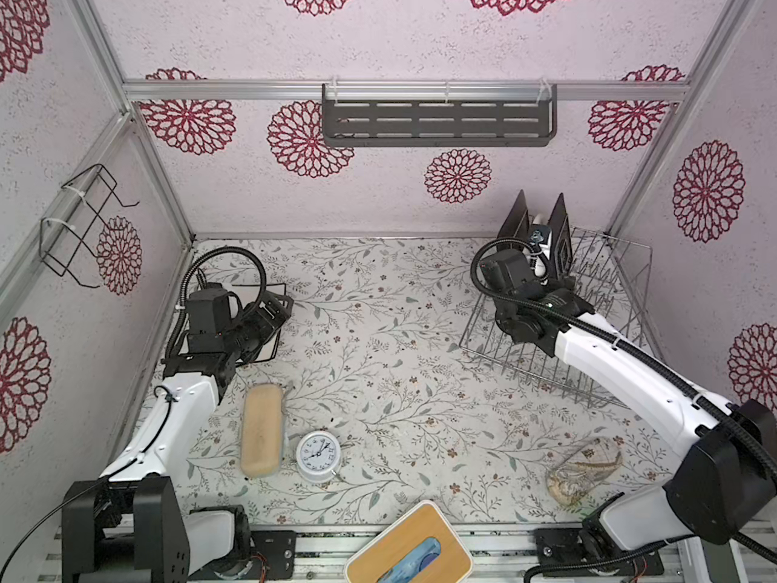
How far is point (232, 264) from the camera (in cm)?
117.1
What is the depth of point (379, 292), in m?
1.12
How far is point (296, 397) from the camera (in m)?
0.94
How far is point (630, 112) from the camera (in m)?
1.01
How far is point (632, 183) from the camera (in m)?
1.15
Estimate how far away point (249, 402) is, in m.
0.90
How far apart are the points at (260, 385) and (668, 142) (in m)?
1.06
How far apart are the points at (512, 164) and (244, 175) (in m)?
0.67
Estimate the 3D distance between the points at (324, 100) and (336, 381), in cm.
58.4
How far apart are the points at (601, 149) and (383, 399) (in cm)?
78.3
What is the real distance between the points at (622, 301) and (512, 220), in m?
0.38
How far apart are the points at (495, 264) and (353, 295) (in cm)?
52.9
